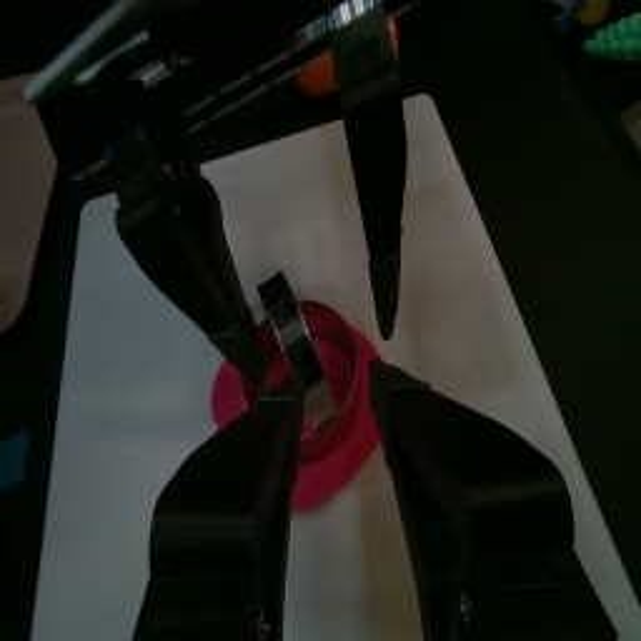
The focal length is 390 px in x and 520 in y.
- how far away is the surface at [329, 519] from the surface at [537, 196]
Roughly is fine.
- 190 mm
- I want to know how far the surface at [439, 454] is from the camera. Roughly is fine.
- 83 mm
- Between the surface at [537, 196] and the surface at [329, 519], which is further from where the shot was taken?
- The surface at [537, 196]
- Which lies at a shorter distance from the camera: the surface at [509, 224] or the surface at [176, 229]?
- The surface at [176, 229]
- From the camera, how far is the surface at [234, 476]? Roughly is fine.
- 81 mm
- What's the range from the camera to the surface at [239, 339]? Roughly is fine.
- 163 mm
